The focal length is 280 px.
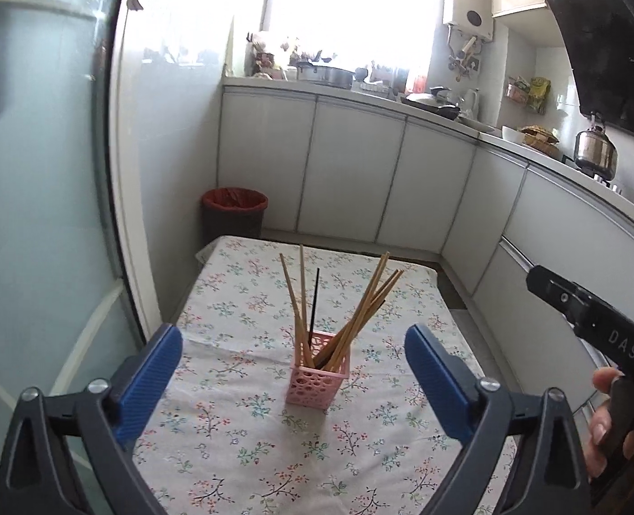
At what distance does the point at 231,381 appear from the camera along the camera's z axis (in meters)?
0.384

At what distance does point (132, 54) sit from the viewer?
21.4 centimetres

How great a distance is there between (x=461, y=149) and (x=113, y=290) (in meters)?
1.392

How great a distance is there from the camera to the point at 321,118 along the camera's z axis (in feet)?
3.428

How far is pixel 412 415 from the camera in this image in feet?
1.248

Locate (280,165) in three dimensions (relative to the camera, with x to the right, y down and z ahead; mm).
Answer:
(-155, -398, 1143)

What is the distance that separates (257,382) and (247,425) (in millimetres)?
78

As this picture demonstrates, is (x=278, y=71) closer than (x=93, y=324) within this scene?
No

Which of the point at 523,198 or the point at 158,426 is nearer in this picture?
the point at 158,426

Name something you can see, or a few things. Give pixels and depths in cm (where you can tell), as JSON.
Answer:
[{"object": "pink holder", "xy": [320, 379], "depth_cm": 33.8}, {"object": "chopsticks", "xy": [358, 320]}, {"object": "red-lined bin", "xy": [234, 214], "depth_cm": 94.4}, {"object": "table", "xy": [232, 462], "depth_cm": 27.3}]

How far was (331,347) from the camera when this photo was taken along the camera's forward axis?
1.250 feet

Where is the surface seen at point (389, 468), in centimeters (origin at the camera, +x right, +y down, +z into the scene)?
(10.9, 29.7, 29.8)

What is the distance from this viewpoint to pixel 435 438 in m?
0.343

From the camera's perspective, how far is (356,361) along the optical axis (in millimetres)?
470

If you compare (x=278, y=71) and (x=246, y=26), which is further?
(x=278, y=71)

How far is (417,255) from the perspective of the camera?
143.8cm

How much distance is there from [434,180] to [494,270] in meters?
0.506

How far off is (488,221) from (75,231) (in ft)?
4.316
